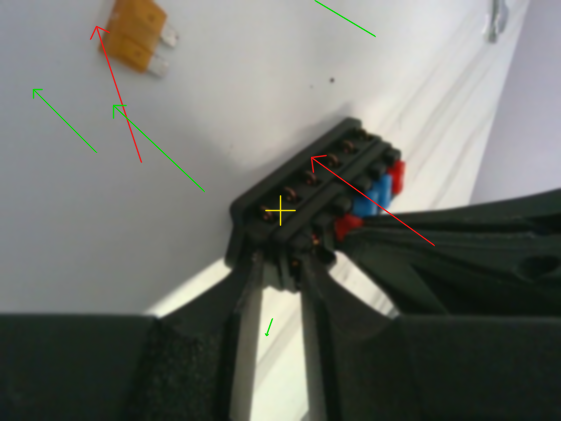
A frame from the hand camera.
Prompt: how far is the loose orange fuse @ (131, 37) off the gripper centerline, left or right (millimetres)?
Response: left 33

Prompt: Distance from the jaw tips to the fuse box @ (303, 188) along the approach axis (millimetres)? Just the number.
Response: 25

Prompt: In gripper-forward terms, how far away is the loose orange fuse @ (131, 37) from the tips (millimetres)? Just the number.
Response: 12

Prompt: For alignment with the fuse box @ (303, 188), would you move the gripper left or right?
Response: right

